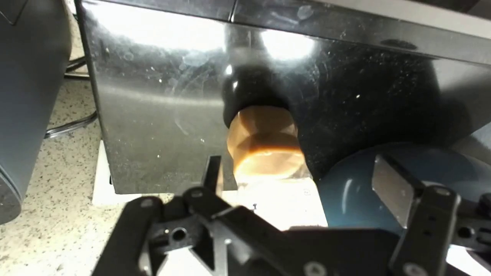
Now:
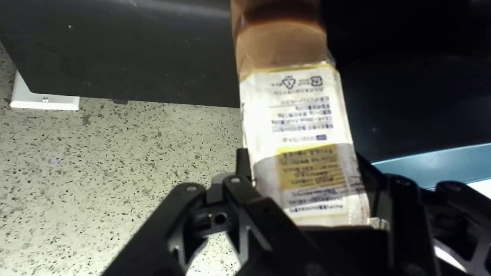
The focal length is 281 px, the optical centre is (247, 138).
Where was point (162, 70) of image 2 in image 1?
hidden
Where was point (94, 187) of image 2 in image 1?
hidden
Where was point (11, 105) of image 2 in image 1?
[93, 201]
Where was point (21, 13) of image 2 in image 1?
[129, 152]
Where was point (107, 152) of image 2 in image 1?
hidden
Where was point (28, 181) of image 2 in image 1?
hidden
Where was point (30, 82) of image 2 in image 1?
[118, 188]
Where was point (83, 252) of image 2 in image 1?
out of view
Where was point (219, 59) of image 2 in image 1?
hidden
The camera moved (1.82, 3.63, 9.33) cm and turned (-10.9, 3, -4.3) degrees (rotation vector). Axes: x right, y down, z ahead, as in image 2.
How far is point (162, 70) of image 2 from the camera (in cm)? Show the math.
In image 1: hidden, so can't triangulate
Depth by eye ≈ 27.7 cm
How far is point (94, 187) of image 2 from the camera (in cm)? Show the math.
In image 1: hidden, so can't triangulate
Depth by eye ≈ 34.4 cm
